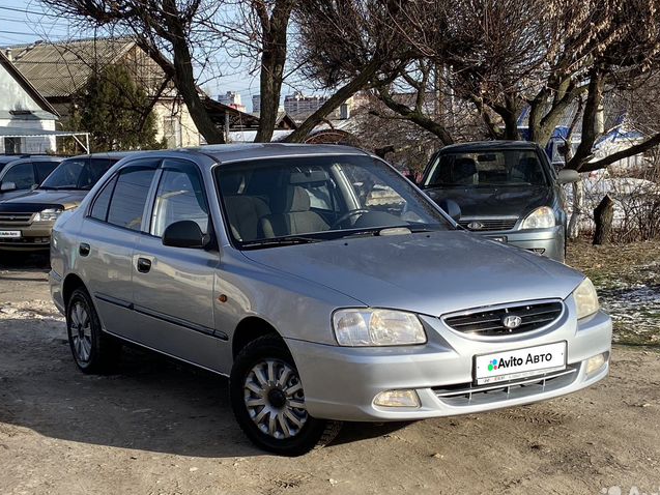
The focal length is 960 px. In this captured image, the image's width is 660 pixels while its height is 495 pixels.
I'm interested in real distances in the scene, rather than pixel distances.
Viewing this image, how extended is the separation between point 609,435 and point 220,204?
2.62 metres

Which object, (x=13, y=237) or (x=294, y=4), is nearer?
(x=294, y=4)

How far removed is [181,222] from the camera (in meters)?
5.70

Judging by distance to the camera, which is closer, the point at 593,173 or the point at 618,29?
the point at 618,29

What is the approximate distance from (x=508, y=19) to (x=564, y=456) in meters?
7.12

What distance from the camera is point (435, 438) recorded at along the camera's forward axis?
17.5ft

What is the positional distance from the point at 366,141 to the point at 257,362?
1896cm

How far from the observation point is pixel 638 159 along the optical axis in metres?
18.1

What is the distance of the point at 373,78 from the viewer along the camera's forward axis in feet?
41.9

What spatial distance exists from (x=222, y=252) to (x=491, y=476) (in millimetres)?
1980

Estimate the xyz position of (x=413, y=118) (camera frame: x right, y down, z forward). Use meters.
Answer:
(1.47, -2.26, 16.82)

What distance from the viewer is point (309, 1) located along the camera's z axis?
41.2 ft

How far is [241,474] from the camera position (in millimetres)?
4882

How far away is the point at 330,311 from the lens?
4.70m

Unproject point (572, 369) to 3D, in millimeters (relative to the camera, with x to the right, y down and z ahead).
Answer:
(1267, 636, 5027)

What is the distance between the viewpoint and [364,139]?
79.0 feet

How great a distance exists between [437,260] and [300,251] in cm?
77

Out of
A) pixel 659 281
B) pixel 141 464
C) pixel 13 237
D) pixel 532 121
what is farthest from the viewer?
pixel 532 121

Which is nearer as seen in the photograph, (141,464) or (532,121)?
(141,464)

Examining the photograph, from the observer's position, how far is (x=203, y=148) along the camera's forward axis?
6.49 meters

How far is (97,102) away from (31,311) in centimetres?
2386

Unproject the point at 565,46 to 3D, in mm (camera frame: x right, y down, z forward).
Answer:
(2919, -2501, 11927)

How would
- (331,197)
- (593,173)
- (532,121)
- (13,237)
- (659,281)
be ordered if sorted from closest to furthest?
(331,197), (659,281), (13,237), (532,121), (593,173)
